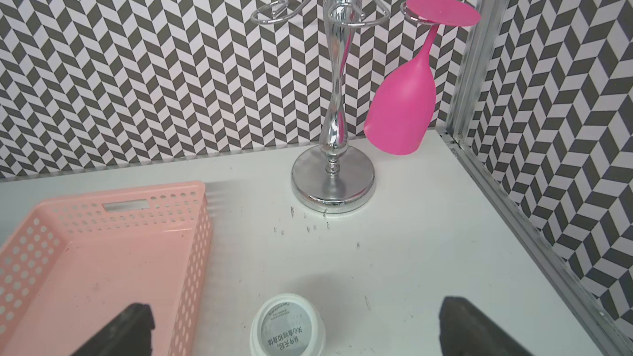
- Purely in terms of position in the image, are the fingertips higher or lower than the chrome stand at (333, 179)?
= lower
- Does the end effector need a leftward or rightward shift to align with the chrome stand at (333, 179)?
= right
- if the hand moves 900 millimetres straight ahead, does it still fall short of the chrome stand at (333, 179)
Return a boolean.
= false
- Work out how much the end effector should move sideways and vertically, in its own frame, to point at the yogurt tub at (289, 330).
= right: 8 millimetres, down: 205 millimetres
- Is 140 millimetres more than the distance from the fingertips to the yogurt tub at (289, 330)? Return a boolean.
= false
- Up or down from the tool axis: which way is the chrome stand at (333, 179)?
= down
